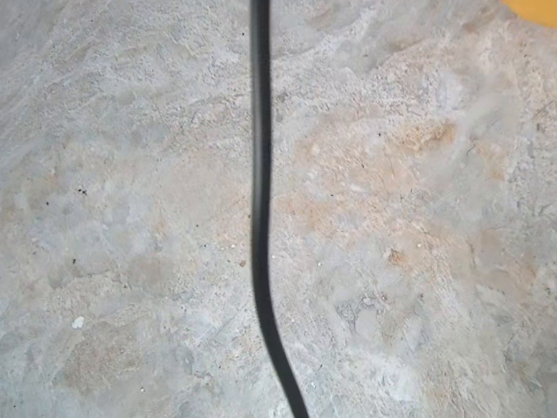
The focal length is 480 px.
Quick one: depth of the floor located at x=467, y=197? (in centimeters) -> Approximately 21.4 cm
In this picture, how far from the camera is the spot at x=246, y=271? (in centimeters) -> Approximately 27.0 cm
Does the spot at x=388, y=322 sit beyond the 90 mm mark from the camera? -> Yep
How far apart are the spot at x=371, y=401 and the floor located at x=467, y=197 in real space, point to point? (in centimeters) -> Approximately 9.7 cm
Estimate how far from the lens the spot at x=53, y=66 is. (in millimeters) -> Approximately 434 mm
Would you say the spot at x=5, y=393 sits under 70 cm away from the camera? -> Yep
